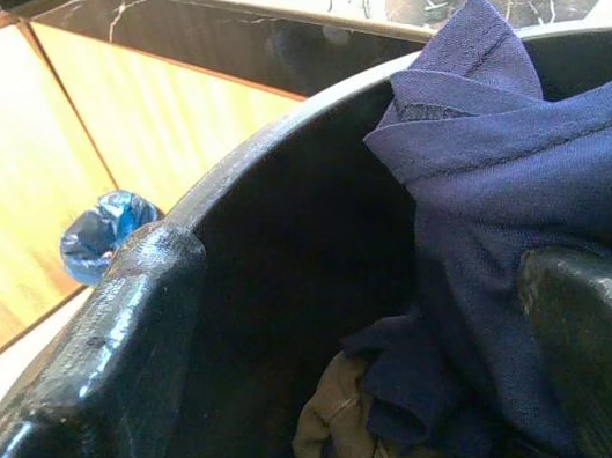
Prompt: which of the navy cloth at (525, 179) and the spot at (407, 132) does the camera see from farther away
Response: The spot at (407, 132)

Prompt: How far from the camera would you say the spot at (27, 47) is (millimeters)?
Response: 916 mm

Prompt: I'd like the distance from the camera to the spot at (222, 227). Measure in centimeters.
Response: 13.0 cm

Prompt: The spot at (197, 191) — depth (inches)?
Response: 5.1 in

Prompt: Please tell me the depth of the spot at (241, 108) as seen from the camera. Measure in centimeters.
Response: 68.9 cm

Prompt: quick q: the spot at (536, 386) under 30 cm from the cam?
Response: Yes

